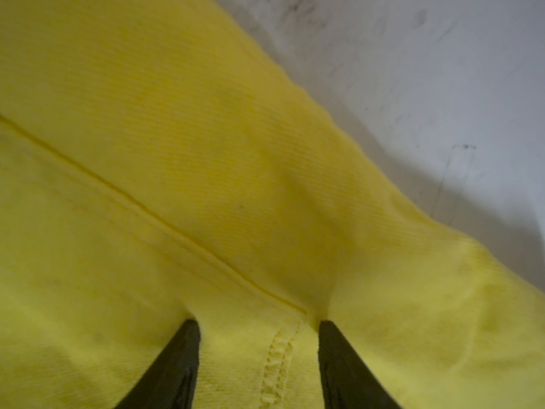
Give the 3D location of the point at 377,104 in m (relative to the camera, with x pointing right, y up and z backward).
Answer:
(0.036, 0.033, -0.082)

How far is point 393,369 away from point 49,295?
13.4 centimetres

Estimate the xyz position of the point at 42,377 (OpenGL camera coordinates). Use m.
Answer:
(-0.081, -0.057, -0.076)

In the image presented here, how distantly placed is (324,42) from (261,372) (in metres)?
0.12

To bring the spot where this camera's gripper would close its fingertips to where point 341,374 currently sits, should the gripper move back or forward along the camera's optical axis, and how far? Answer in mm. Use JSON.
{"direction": "back", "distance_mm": 23}

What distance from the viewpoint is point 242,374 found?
0.10 metres

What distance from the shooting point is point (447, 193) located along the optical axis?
4.04 inches

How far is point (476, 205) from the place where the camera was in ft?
0.35

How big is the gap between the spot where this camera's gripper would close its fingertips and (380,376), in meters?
0.06

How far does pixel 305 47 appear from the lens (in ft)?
0.23

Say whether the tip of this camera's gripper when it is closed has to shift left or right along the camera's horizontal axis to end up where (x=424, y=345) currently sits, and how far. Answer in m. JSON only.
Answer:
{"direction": "right", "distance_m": 0.067}

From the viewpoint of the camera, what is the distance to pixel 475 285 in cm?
8.9

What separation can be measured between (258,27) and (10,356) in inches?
5.01

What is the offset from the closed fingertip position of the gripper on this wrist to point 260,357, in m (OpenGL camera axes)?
(0.000, -0.010, 0.000)

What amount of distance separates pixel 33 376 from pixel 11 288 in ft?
0.11

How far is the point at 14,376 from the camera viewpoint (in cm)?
7.3

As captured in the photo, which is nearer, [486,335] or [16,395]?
[16,395]

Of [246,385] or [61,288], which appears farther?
[246,385]

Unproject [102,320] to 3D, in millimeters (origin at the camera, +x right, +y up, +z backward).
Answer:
(-59, -38, -76)

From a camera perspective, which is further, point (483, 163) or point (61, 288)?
point (483, 163)

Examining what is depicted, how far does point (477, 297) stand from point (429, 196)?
39 mm

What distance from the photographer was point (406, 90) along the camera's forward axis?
0.08 meters

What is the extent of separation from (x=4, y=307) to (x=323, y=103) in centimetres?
11.9

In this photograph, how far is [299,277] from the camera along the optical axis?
0.08 meters

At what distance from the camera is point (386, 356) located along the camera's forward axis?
0.10m
